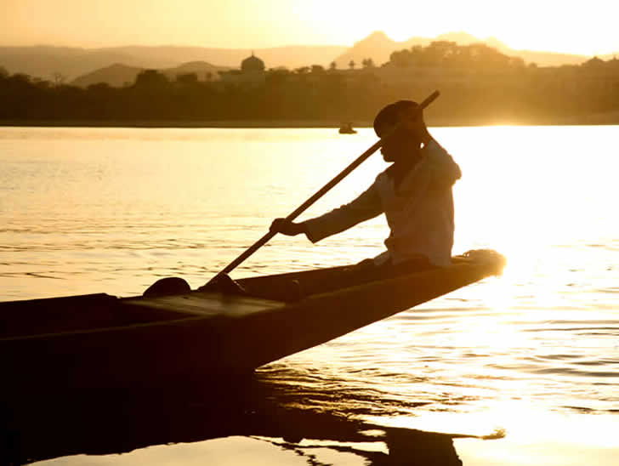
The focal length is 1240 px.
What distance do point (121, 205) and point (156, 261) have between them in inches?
446

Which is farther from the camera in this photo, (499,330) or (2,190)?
(2,190)

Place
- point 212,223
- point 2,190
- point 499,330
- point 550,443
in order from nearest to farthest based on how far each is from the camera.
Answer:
point 550,443 → point 499,330 → point 212,223 → point 2,190

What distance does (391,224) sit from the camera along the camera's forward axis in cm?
824

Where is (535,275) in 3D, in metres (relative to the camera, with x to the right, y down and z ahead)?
(2.55, 0.47, 13.95)

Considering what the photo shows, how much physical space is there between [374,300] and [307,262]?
7296 mm

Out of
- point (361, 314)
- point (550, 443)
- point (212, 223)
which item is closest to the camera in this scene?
point (550, 443)

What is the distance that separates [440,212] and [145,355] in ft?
7.15

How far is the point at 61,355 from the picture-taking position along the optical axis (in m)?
6.84

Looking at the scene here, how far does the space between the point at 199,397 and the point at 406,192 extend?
74.9 inches

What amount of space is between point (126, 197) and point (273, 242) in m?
11.5

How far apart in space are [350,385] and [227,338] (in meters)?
1.27

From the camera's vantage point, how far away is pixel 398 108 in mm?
7973

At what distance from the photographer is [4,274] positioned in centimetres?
1380

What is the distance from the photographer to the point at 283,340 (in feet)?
25.6

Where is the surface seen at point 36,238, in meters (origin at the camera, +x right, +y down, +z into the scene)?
(-4.06, 0.08, 18.36)

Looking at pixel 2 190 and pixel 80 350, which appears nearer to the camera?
pixel 80 350

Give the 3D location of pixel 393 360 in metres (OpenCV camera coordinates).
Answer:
(0.62, 0.94, 9.16)

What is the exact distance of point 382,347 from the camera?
965 cm

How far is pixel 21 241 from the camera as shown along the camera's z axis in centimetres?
1792

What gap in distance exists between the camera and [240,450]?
693 centimetres

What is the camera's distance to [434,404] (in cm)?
777

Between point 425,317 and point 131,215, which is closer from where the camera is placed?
point 425,317
